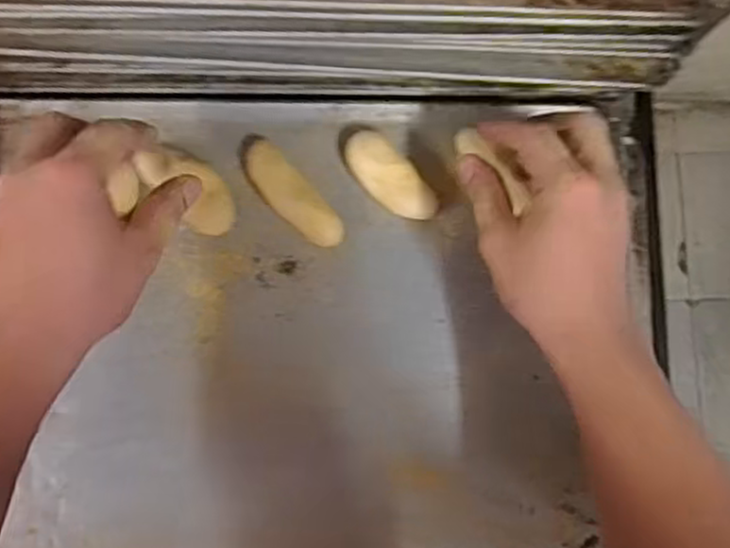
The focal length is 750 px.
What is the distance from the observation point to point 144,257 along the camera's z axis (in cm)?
39.7

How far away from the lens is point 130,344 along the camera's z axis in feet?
1.628

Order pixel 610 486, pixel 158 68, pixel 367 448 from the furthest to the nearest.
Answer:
pixel 367 448 → pixel 158 68 → pixel 610 486

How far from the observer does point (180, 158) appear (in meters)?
0.494

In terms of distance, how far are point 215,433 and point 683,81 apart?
3.952 feet

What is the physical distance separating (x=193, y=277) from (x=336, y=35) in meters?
0.188

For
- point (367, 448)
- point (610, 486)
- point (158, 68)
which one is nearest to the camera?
point (610, 486)

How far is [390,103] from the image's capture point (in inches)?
20.35

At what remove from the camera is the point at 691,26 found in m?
0.402

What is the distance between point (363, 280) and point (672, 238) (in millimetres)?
1211

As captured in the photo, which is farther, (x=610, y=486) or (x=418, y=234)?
(x=418, y=234)

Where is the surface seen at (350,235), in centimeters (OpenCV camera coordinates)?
(-1.0, -2.6, 52.1)

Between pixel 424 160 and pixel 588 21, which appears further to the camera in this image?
pixel 424 160

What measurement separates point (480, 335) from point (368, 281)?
0.278 ft

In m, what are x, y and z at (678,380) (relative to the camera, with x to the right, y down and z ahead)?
(0.620, 0.210, 1.488)

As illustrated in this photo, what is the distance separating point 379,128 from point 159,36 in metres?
0.165

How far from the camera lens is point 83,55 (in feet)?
1.445

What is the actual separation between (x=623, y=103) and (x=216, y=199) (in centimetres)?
30.4

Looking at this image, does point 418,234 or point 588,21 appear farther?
point 418,234

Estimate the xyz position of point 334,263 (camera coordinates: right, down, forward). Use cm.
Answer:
(-2.1, -0.7, 51.7)

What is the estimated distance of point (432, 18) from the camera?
398 mm

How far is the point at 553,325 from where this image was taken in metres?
0.416

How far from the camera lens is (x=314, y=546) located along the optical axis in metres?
0.494
